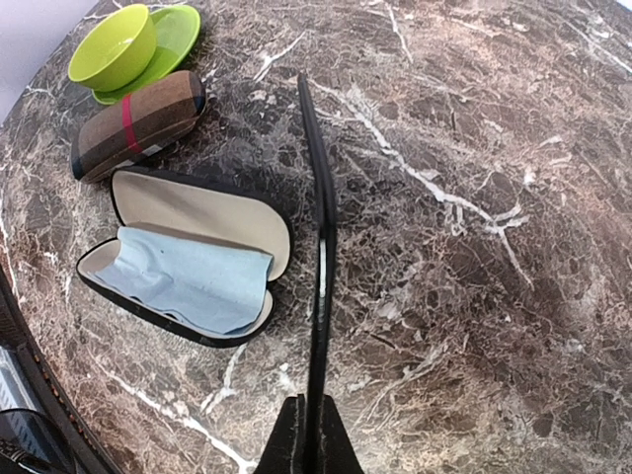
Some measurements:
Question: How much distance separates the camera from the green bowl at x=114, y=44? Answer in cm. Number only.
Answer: 32

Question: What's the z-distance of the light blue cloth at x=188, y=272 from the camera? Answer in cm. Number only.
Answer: 23

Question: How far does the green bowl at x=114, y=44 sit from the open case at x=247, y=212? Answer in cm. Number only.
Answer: 32

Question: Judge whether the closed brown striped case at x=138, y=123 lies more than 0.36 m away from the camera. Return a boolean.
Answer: False

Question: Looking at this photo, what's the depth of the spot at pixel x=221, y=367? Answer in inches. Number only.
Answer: 9

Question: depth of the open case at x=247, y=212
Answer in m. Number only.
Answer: 0.20

